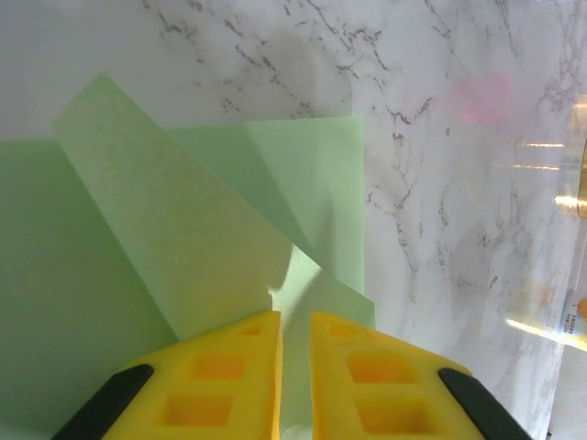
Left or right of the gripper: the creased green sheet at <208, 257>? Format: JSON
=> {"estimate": "left"}
